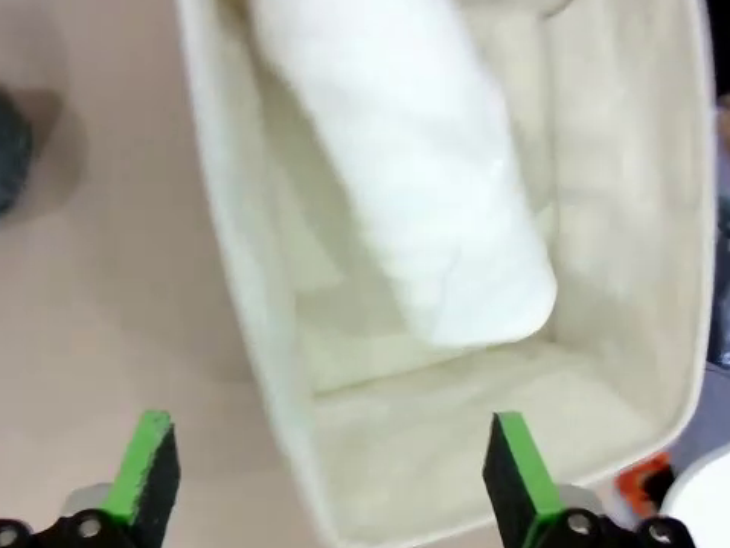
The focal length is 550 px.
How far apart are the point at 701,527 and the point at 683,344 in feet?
1.551

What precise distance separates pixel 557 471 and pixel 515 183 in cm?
14.9

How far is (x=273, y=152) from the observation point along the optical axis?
11.35 inches

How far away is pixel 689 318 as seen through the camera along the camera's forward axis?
0.853 feet

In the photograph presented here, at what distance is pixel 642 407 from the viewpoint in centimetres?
28.8

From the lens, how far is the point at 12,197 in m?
0.223

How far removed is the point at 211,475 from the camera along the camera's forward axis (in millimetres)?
352

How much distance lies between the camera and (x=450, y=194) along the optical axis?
0.237 m

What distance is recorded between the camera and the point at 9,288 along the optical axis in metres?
0.279

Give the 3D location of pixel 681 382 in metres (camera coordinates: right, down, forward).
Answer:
(0.177, 0.059, 0.271)

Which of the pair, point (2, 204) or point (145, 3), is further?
point (145, 3)

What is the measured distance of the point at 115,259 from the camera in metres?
0.290

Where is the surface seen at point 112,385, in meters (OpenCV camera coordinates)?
(-0.157, 0.069, 0.314)

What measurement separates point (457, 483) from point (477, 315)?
87 mm

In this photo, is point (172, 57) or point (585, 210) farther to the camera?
point (585, 210)

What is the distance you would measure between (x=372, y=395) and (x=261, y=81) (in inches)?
7.77

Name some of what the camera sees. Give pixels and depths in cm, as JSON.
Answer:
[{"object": "white towel", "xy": [410, 145], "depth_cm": 22.5}]

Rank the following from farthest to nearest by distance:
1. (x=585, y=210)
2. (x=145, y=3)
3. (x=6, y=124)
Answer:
1. (x=585, y=210)
2. (x=145, y=3)
3. (x=6, y=124)
